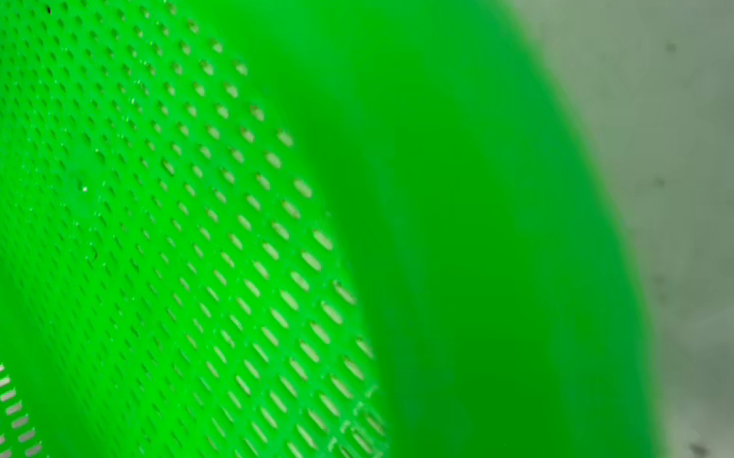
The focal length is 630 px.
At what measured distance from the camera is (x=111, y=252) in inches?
8.77

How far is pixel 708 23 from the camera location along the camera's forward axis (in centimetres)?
12.1

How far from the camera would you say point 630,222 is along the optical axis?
13.0 cm

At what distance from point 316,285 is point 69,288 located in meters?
0.135

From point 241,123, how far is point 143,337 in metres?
0.088

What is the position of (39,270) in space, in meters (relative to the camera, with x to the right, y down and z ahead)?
(-0.147, 0.018, 0.260)

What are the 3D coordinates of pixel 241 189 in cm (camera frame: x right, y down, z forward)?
(-3.7, -1.1, 18.0)

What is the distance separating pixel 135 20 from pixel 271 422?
0.423 feet

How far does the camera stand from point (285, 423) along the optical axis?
181 mm

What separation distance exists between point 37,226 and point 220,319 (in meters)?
0.123

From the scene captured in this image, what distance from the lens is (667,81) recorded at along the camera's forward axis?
12.5 centimetres

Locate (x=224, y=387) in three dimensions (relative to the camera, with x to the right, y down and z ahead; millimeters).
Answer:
(-45, 46, 194)

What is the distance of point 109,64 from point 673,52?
0.165m

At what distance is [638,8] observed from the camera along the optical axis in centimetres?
12.6

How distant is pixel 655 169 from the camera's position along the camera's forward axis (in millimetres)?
127

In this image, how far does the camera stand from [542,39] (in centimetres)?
13.5

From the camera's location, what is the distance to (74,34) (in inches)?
8.69
